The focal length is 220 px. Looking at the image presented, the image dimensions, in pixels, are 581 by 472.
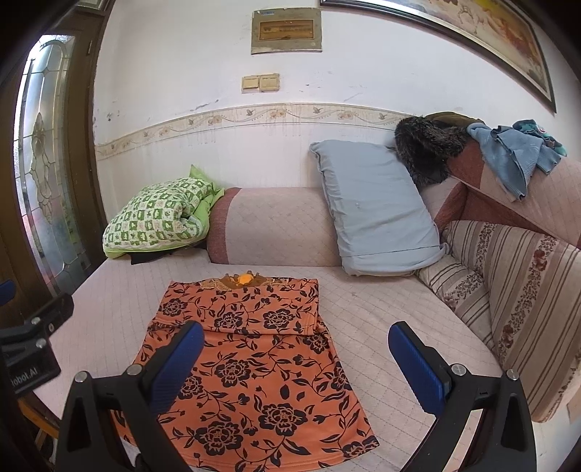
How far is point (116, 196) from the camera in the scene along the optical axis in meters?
1.087

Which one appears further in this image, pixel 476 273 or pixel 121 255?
pixel 121 255

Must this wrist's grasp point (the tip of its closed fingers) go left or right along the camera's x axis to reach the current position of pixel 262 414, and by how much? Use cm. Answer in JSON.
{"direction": "left", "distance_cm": 5.5}

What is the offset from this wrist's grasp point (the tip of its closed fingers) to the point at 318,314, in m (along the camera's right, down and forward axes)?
(0.062, 0.111, 0.411)

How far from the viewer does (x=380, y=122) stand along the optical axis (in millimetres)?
836

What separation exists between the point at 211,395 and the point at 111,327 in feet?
1.279

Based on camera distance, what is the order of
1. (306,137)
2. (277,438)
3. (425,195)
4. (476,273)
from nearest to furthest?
(277,438) < (476,273) < (425,195) < (306,137)

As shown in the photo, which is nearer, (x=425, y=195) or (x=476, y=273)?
(x=476, y=273)

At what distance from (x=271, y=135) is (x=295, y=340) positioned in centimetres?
85.5

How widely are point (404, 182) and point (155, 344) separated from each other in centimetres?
95.1

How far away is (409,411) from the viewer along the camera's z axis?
310mm

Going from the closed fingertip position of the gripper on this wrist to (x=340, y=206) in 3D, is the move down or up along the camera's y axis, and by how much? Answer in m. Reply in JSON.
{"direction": "up", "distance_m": 0.188}

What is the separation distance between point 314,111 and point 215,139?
0.477m

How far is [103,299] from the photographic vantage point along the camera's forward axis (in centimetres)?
56.3

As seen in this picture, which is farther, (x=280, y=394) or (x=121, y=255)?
(x=121, y=255)

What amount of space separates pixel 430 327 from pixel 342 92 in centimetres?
97.3

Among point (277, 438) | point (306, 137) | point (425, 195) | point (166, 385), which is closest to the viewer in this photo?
point (166, 385)

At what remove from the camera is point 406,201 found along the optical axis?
709mm

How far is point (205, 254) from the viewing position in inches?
33.64

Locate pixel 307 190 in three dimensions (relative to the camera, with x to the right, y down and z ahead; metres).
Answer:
(0.060, -0.269, 0.927)

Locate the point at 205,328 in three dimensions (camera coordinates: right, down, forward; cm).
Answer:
(-20.4, 17.3, 48.2)

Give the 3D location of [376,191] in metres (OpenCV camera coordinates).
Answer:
(0.286, -0.215, 0.712)

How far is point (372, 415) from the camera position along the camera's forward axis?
318mm

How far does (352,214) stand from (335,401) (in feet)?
1.712

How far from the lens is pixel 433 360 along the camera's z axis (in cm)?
7.3

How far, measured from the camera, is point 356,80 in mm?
758

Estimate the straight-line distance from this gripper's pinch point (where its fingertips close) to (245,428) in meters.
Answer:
0.319
